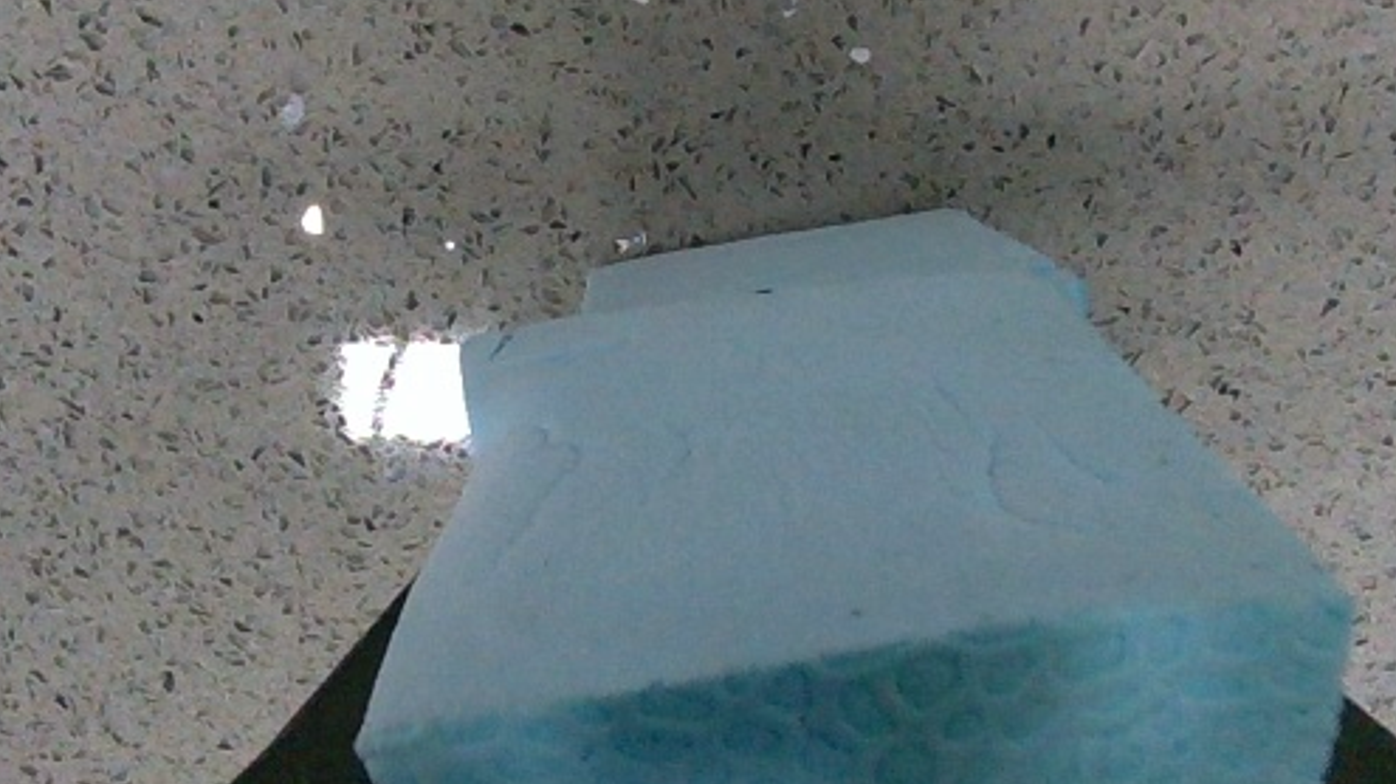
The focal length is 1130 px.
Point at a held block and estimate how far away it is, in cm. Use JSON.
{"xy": [858, 582], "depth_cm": 6.2}
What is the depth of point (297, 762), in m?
0.066
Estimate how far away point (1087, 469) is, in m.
0.069
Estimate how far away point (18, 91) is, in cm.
17.2
